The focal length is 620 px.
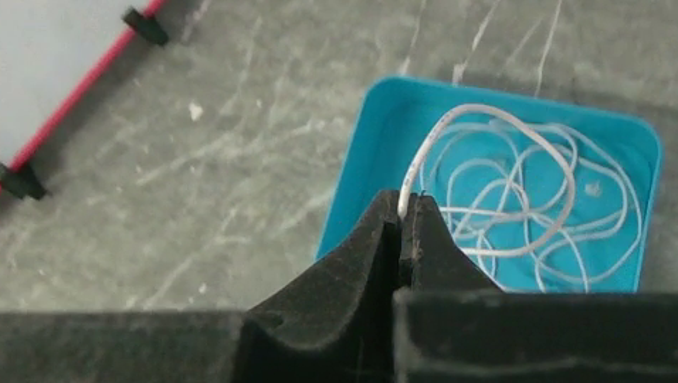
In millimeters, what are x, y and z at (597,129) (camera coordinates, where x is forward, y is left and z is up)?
(361, -160, 37)

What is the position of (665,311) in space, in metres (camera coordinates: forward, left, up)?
(0.032, -0.018, -0.007)

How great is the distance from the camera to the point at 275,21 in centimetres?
49.1

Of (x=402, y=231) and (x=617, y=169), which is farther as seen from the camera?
(x=617, y=169)

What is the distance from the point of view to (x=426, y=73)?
438 mm

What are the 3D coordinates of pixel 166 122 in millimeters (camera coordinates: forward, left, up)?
(503, 133, 55)

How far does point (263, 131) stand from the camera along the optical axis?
0.47 meters

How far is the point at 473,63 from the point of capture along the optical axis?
1.405 feet

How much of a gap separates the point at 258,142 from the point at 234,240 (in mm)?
73

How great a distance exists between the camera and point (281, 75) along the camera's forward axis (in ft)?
1.57

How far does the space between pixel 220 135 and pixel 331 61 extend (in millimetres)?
101

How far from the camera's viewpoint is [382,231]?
0.370 feet

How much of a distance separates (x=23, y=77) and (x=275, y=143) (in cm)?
19.2

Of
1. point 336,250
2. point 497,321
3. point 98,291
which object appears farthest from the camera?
point 98,291

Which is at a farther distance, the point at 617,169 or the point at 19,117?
the point at 19,117

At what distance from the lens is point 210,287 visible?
0.46 metres

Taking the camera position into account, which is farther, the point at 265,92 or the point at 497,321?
the point at 265,92

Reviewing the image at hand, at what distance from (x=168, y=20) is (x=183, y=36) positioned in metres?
0.02

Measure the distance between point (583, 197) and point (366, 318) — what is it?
0.34 metres

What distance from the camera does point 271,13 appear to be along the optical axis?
0.49m

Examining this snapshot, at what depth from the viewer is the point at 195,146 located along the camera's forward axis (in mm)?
490

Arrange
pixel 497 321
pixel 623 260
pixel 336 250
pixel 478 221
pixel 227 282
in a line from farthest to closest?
1. pixel 227 282
2. pixel 478 221
3. pixel 623 260
4. pixel 336 250
5. pixel 497 321

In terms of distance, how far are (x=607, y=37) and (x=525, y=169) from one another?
0.365 ft
